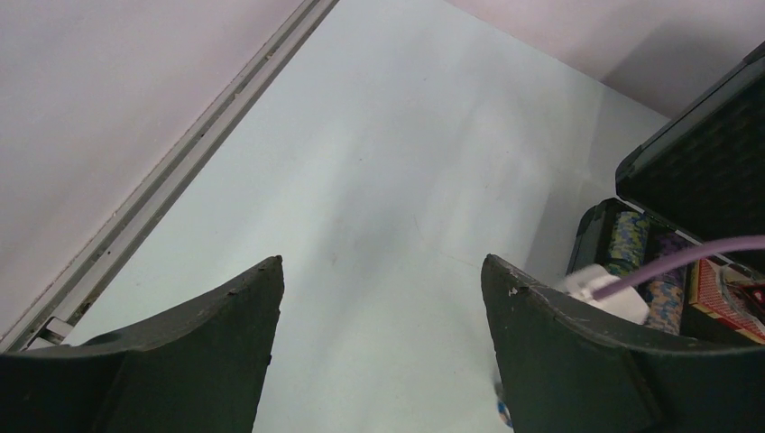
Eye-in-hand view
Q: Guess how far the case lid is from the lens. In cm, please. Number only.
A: 40.8
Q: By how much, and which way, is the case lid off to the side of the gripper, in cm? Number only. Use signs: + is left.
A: -32.8
